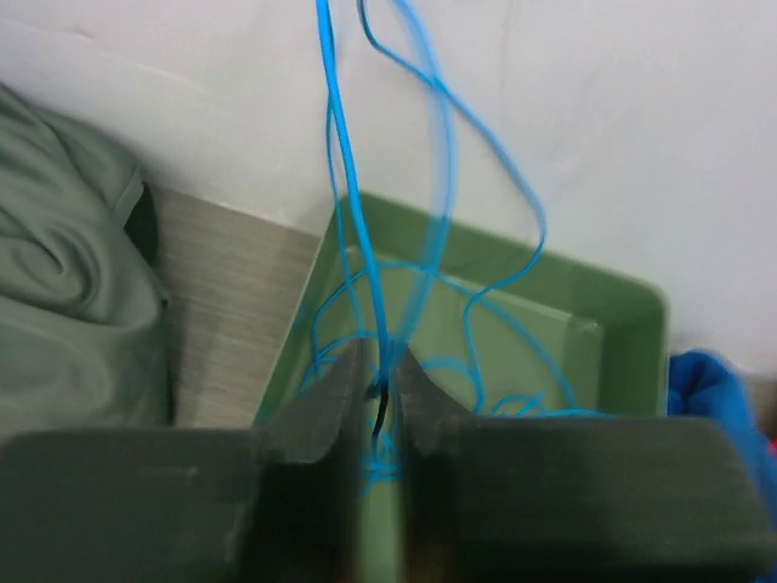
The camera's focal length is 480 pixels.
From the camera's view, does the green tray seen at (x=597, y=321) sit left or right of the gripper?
Right
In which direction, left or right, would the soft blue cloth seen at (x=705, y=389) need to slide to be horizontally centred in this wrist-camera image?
Left
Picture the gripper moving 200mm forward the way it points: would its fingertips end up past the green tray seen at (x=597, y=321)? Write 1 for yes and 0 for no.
1
